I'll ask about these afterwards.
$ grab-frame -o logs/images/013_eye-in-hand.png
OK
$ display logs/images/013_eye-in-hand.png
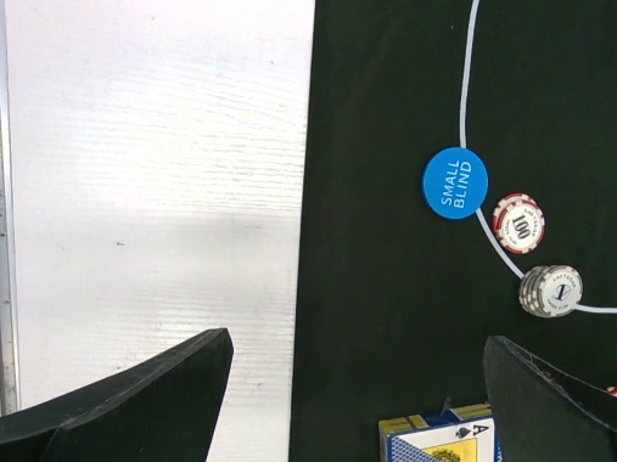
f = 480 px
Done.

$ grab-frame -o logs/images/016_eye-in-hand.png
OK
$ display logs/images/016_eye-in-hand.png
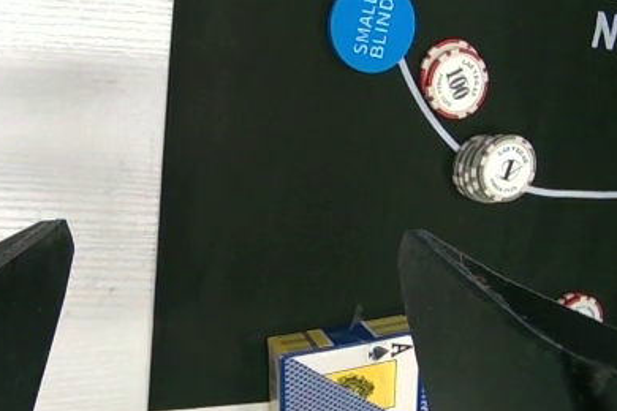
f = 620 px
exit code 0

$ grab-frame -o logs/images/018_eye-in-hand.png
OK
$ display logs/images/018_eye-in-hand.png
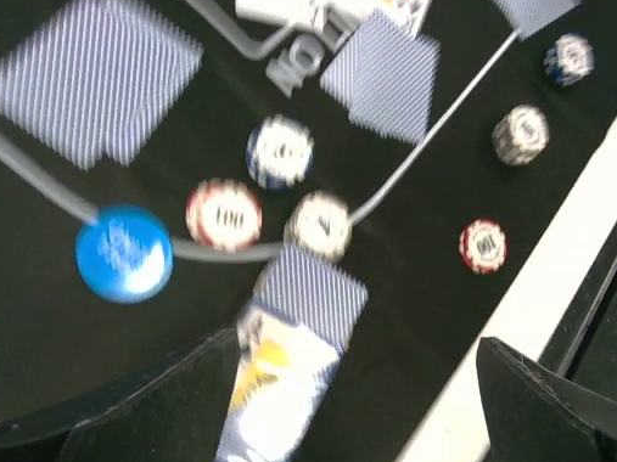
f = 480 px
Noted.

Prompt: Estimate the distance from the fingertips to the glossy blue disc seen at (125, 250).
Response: It's 7 in.

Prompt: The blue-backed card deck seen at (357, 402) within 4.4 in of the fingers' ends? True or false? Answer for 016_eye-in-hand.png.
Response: False.

